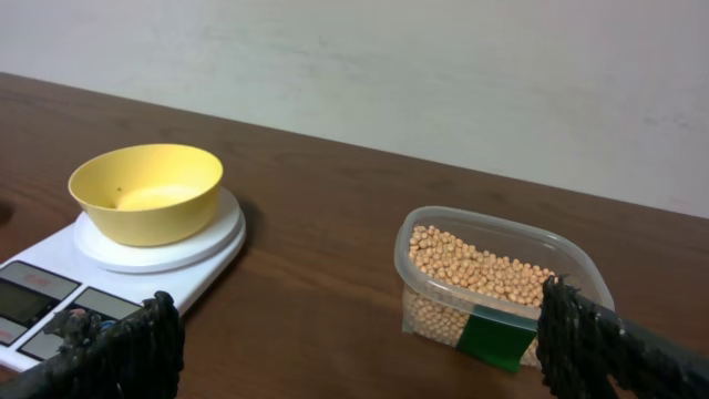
camera-nearest of pixel x=565, y=51 and pixel x=435, y=340: pixel x=435, y=340
pixel x=689, y=53 z distance from camera: 17.4 inches
pixel x=656, y=210 camera distance: 20.8 inches
pixel x=524, y=234 distance from lens: 12.8 inches
measured depth of pixel x=686, y=43: 17.3 inches
